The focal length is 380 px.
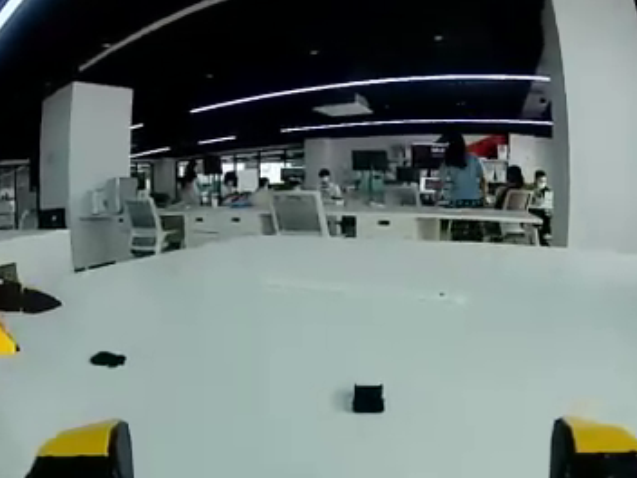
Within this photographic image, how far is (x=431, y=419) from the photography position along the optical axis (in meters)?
0.224

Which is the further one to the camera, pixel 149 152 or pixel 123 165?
pixel 149 152

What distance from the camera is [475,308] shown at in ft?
1.566

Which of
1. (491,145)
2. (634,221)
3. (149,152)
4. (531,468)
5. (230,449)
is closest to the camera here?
(531,468)

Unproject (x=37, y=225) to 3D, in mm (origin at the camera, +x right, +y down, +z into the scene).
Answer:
(-3878, -255, 4214)

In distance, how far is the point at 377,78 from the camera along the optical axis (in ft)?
14.921

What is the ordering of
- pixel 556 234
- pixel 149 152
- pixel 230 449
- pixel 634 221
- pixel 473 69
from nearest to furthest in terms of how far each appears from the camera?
1. pixel 230 449
2. pixel 634 221
3. pixel 556 234
4. pixel 473 69
5. pixel 149 152

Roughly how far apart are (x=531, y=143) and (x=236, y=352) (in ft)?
17.429

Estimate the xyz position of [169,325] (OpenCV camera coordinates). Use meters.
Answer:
(-0.177, 0.099, 0.418)

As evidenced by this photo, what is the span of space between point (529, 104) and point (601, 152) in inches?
106.00

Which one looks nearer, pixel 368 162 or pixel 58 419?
pixel 58 419

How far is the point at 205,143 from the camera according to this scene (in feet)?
17.478

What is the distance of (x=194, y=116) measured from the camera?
5.335 metres

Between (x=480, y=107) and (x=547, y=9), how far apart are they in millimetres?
2388

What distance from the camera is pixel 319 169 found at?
5138 millimetres

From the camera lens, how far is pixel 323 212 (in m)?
2.608

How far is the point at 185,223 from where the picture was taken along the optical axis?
10.439ft

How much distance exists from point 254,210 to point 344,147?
247.8 cm

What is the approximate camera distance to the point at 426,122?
15.987 ft

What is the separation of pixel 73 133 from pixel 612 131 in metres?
5.648

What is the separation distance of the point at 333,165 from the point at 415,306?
4.721 metres

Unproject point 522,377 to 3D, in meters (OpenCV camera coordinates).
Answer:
(0.169, 0.114, 0.270)

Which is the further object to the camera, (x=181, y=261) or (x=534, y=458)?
(x=181, y=261)
